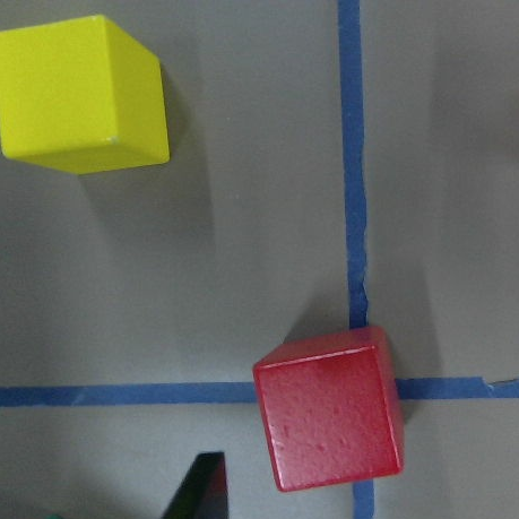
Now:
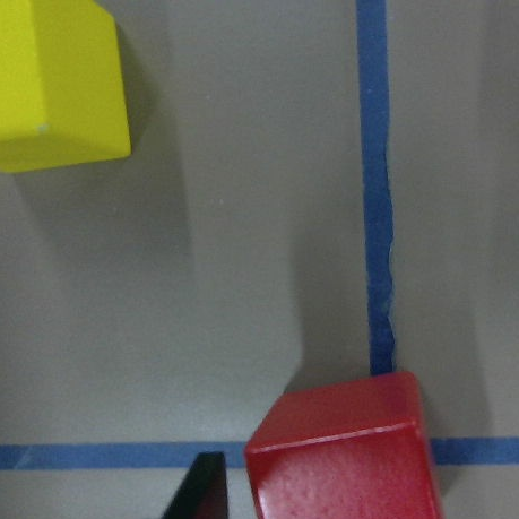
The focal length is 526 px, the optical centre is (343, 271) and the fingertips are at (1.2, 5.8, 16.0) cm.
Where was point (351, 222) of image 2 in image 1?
[335, 211]
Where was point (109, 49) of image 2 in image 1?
[155, 82]
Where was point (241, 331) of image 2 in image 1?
[251, 296]
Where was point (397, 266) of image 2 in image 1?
[369, 245]
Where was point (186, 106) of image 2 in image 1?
[211, 125]
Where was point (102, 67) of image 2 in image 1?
[151, 96]
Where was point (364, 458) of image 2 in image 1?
[338, 371]
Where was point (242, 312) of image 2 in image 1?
[252, 281]
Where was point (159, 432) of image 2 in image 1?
[186, 375]
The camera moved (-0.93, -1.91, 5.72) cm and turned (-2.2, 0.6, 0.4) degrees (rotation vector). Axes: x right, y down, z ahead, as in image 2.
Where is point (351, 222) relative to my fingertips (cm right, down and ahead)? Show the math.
In image 1: (335, 211)
Lens distortion: small
With the camera's turn undone = (335, 211) rotated by (2.2, -0.6, -0.4) degrees = (329, 191)
Parallax in y = 191 - 222 = -31 px
Pixels from centre = 191 - 271 = -80 px
Depth = (focal length * move down - pixels from centre * move ahead) / parallax = (526 * (-1.91) - (-80) * 5.72) / (-31) = (-1004.66 - (-457.6)) / (-31) = -547.06 / (-31) = 17.6 cm
Right of the camera = (x - centre x) * depth / focal length = (351 - 343) * 17.6 / 526 = 0.3 cm
Down from the camera = (y - centre y) * depth / focal length = (222 - 271) * 17.6 / 526 = -1.6 cm
From the fingertips = (right, down, depth) - fingertips = (0.3, -1.6, 17.6) - (1.2, 5.8, 16.0) = (-0.9, -7.4, 1.6) cm
Is that point where the fingertips would close? no
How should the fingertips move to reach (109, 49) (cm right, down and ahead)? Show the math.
In image 1: (155, 82)
Lens distortion: small
With the camera's turn undone = (155, 82) rotated by (2.2, -0.6, -0.4) degrees = (145, 59)
Parallax in x = 145 - 109 = 36 px
Pixels from centre = 145 - 343 = -198 px
Depth = (focal length * move right - pixels from centre * move ahead) / parallax = (526 * (-0.93) - (-198) * 5.72) / 36 = (-489.18 - (-1132.56)) / 36 = 643.38 / 36 = 17.9 cm
Right of the camera = (x - centre x) * depth / focal length = (109 - 343) * 17.9 / 526 = -8.0 cm
Down from the camera = (y - centre y) * depth / focal length = (49 - 271) * 17.9 / 526 = -7.6 cm
From the fingertips = (right, down, depth) - fingertips = (-8.0, -7.6, 17.9) - (1.2, 5.8, 16.0) = (-9.2, -13.4, 1.9) cm
Is that point where the fingertips would close? no
